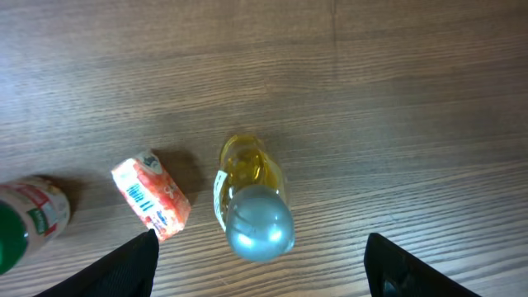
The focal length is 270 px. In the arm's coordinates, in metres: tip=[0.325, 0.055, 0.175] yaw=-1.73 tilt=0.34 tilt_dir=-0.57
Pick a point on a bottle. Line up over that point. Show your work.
Bottle: at (252, 209)
Spot straight below the gripper: (254, 224)
Offset right in the image ~ -0.001 m
Offset up in the image ~ 0.006 m
Image right, in the arm's axes = (cos(yaw), sin(yaw)) = (cos(-1.73), sin(-1.73)) = (-0.159, -0.987)
Image up, in the arm's axes = (-sin(yaw), cos(yaw)) = (0.987, -0.159)
Move = offset right * image right + offset up * image up = -0.001 * (-0.159, -0.987) + 0.006 * (0.987, -0.159) = (0.006, 0.000) m
Target = tip + move = (0.325, 0.055) + (0.006, 0.000) = (0.331, 0.055) m
Distance to move = sqrt(0.006**2 + 0.000**2) = 0.006 m
Lined up to begin with (within 0.02 m)? 0.006 < 0.02, so yes
